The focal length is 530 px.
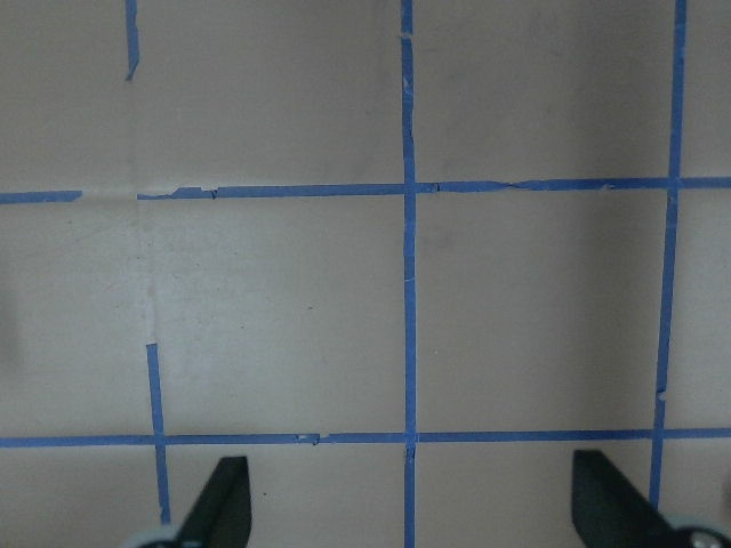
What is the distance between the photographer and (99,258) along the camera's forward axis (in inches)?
19.58

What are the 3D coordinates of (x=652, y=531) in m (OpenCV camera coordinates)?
(0.059, 0.053, 0.109)

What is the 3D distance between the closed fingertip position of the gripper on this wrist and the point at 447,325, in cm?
34.5

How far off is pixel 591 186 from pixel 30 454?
59.9 centimetres

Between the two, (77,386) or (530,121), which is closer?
(530,121)

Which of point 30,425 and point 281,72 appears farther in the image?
point 30,425

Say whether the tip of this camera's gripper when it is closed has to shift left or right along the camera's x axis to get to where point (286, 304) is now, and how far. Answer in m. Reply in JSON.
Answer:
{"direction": "left", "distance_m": 0.089}

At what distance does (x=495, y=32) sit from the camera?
1.515ft

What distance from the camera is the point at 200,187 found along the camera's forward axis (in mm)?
486

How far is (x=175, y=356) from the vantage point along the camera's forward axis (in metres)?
0.509

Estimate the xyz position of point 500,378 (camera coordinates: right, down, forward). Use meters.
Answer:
(0.126, 0.099, 0.505)

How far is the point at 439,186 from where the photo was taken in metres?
0.481

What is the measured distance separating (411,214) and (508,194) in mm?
89

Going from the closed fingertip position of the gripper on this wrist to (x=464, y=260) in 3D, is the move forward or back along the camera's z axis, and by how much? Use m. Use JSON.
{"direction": "forward", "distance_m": 0.330}

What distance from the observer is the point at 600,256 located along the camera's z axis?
0.487 metres

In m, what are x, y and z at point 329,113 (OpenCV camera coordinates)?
(-0.034, -0.143, 0.474)

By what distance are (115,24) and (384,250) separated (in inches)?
12.24

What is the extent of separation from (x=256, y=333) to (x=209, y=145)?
0.179 metres

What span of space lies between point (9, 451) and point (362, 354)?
36.7cm

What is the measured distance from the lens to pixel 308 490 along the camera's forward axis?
0.525 m

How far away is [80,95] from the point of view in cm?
47.7

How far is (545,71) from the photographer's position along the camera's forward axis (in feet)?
1.526

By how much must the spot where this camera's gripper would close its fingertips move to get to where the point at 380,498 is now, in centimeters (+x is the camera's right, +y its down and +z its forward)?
(0.1, 16.4, 36.5)

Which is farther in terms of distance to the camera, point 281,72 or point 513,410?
point 513,410

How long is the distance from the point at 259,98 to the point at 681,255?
407 millimetres
